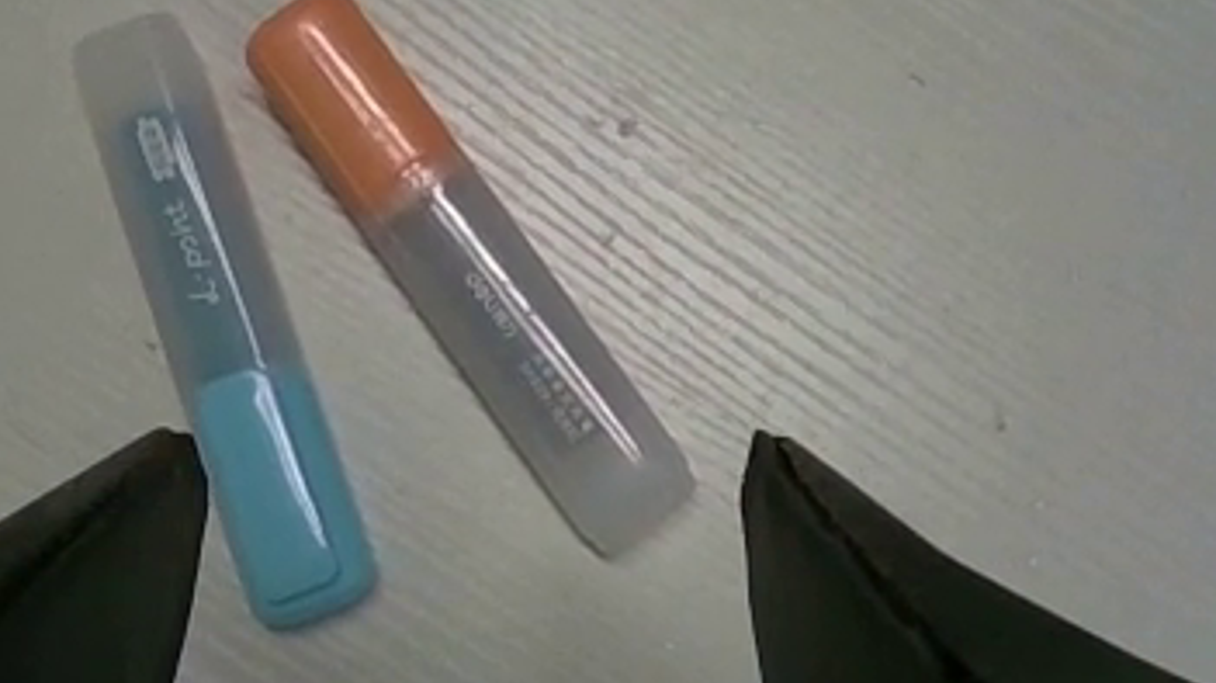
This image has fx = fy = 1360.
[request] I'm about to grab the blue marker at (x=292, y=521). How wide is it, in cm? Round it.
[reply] about 2 cm
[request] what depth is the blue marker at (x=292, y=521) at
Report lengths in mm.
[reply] about 242 mm
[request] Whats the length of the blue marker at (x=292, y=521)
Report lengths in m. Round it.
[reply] about 0.12 m
